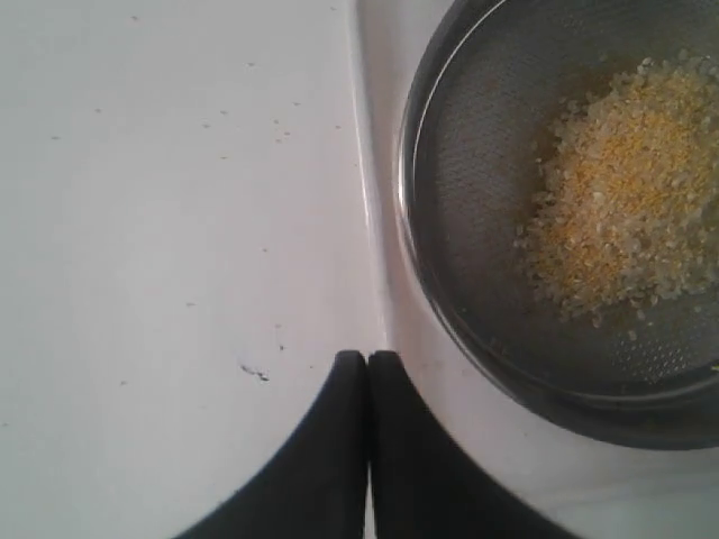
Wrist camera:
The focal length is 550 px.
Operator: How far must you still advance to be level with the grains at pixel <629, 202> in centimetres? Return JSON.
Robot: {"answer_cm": 12.9}
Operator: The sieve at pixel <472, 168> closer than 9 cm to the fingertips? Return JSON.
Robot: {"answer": false}
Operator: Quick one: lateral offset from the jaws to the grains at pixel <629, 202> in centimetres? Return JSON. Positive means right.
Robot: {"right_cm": 11.4}
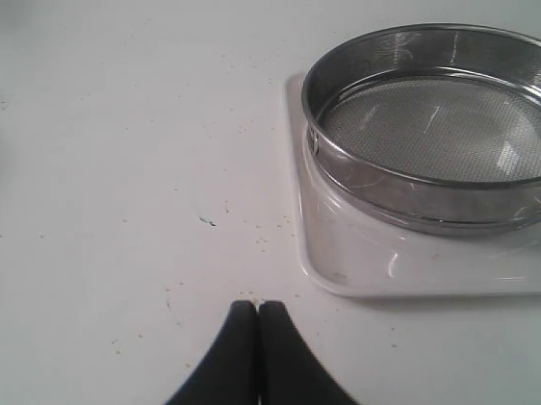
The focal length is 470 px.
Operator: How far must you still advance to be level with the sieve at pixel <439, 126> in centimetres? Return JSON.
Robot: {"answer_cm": 28.2}
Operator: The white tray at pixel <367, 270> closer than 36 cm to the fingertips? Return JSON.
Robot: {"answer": true}
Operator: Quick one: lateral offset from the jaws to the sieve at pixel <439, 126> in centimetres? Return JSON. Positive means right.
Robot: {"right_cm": 15.1}
